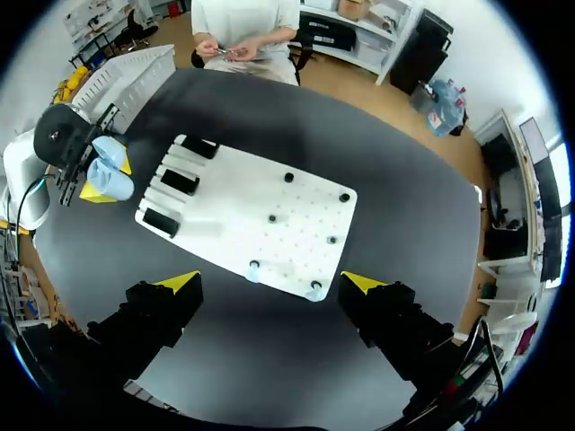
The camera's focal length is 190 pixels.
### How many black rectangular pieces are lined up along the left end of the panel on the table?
There are three black rectangular pieces.

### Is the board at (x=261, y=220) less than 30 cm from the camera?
Yes.

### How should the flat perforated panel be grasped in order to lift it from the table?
By its edges, keeping it level

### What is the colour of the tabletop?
The tabletop is dark grey.

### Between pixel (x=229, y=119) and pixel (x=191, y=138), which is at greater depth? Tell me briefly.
Pixel (x=229, y=119) is farther.

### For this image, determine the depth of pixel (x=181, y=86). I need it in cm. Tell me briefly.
Depth: 31.2 cm.

